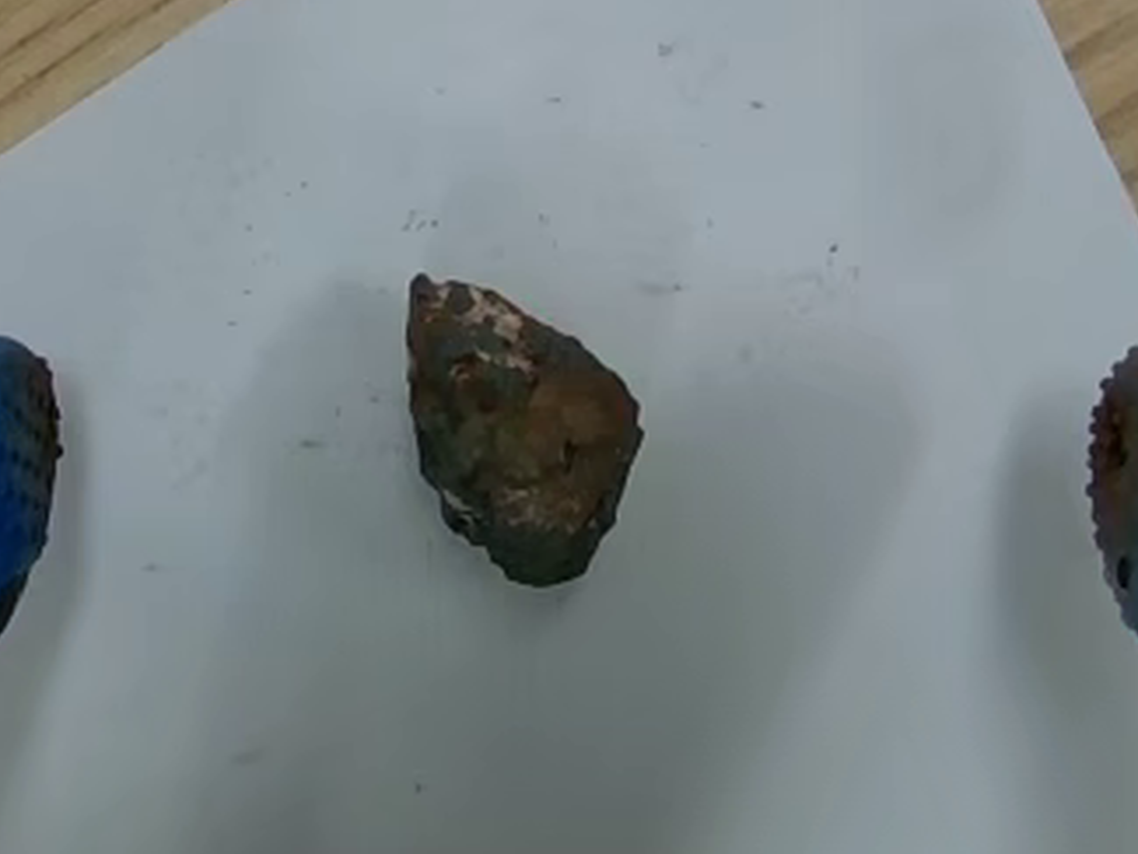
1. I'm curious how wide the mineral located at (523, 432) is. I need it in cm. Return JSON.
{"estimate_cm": 2.2}
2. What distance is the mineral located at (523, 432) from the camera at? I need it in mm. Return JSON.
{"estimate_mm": 117}
